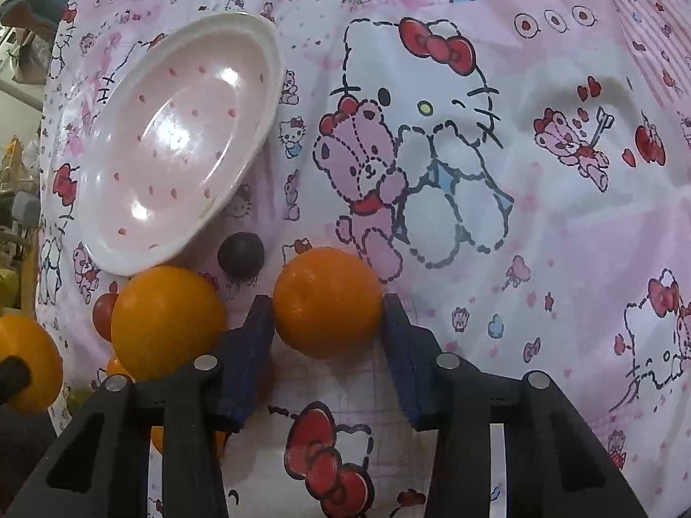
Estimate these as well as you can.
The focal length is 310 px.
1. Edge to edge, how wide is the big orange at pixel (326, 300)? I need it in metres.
0.039
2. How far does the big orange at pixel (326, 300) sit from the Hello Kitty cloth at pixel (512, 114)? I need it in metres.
0.124
